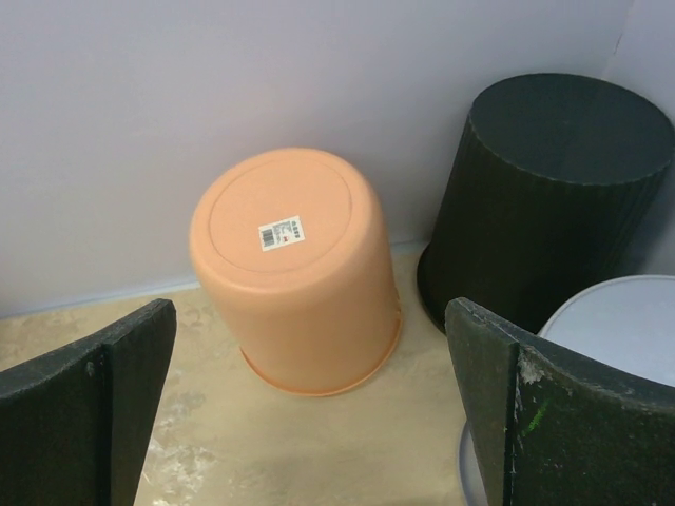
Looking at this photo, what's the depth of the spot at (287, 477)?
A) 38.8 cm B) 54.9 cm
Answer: B
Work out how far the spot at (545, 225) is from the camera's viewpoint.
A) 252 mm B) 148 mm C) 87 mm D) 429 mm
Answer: D
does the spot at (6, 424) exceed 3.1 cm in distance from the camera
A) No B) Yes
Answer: B
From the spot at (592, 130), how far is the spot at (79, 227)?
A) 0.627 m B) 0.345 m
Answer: A
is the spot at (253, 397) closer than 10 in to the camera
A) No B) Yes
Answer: A
